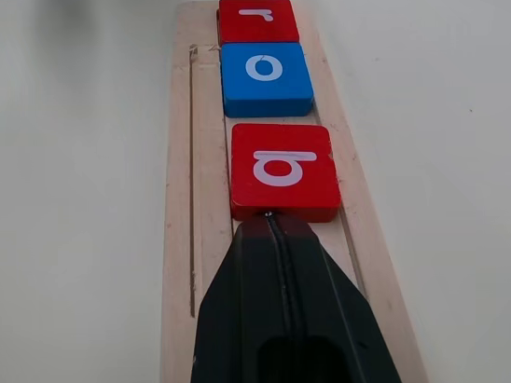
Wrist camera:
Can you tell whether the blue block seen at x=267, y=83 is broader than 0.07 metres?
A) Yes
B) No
B)
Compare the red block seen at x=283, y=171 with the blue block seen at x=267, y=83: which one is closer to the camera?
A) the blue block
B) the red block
B)
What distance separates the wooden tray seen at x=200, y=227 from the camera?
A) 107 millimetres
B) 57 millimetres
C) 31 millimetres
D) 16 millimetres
A)
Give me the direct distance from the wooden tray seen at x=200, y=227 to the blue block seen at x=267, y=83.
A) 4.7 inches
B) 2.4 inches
B)
